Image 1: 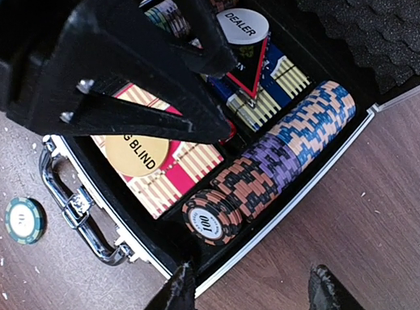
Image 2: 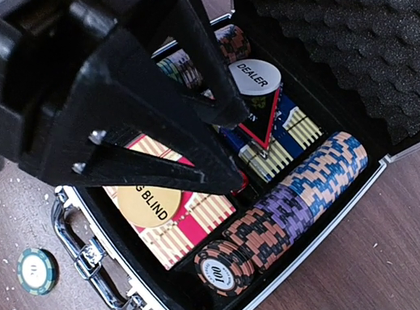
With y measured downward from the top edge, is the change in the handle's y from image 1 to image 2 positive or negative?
positive
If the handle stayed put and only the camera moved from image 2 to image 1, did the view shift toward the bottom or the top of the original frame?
the bottom
